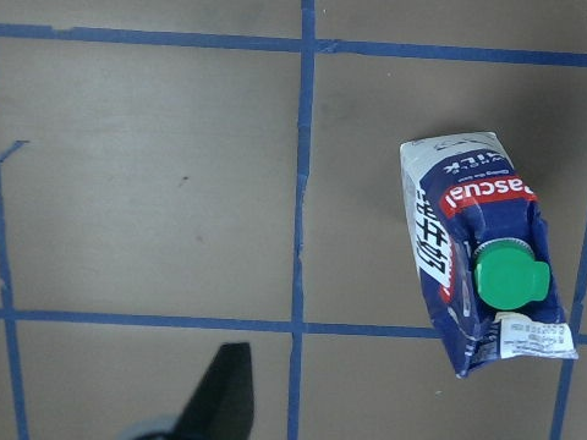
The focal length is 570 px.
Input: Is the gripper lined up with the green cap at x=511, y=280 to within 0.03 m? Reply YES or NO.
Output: NO.
